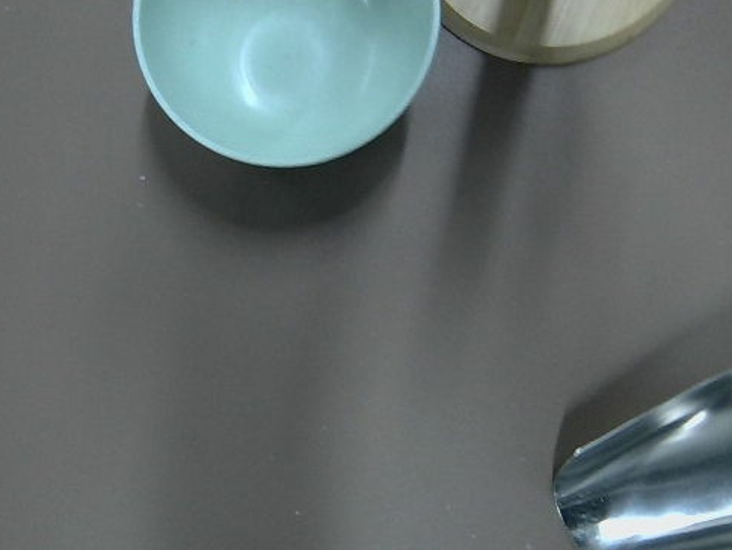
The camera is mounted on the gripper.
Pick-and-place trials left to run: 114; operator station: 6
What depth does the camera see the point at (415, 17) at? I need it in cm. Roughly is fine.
32
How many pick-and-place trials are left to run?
114 trials
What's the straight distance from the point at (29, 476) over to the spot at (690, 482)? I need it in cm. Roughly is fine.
33
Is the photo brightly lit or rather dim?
The photo is rather dim, with soft shadows on the grey surface.
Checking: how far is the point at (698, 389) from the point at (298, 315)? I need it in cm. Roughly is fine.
19
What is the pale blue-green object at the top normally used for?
It is a bowl, normally used for holding food.
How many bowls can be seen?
There is one bowl in view.
